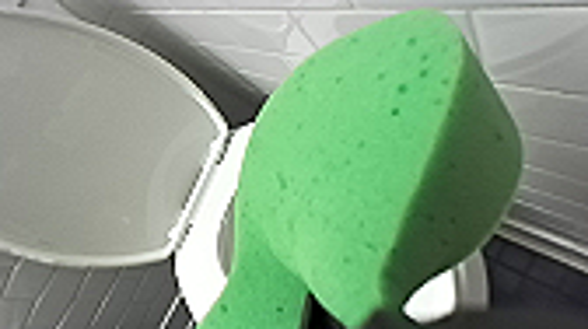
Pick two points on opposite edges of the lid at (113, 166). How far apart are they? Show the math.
Actual span: about 36.6 cm
Edge pixels: (113, 36), (113, 264)
Span in the image = 264 - 36 = 228 px
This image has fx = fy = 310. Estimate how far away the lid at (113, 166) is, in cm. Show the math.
Distance from the camera = focal length * actual span / span in the image = 310 * 36.6 / 228 = 49.8 cm
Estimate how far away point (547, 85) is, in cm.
26.3
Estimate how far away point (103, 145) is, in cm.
50.3
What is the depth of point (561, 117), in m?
0.289
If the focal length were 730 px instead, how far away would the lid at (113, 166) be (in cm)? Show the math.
Distance from the camera = focal length * actual span / span in the image = 730 * 36.6 / 228 = 117.2 cm
